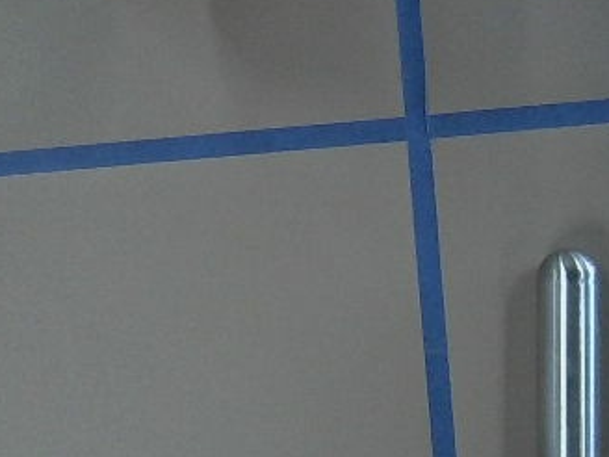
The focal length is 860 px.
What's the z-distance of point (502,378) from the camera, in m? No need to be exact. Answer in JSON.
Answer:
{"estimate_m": 0.35}
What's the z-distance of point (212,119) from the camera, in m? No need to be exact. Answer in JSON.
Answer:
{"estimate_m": 0.36}
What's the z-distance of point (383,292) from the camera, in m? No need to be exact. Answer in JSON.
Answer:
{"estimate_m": 0.36}
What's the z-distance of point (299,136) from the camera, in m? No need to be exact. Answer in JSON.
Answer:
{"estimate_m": 0.36}
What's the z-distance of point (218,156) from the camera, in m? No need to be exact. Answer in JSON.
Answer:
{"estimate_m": 0.36}
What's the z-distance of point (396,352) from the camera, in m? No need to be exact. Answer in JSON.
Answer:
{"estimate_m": 0.36}
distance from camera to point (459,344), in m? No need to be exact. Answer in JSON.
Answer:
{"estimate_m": 0.35}
